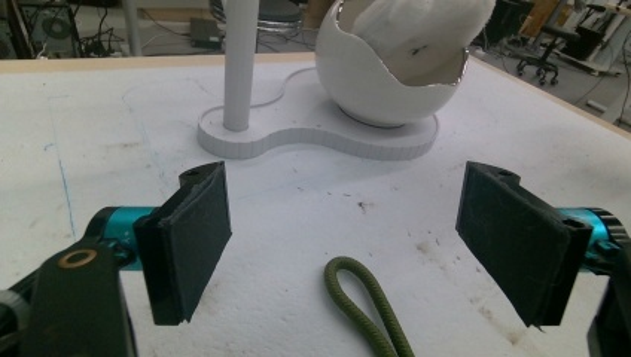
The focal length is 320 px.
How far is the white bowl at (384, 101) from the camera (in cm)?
27.5
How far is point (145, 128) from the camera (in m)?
0.25
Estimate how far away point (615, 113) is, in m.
2.22
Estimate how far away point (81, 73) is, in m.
0.29
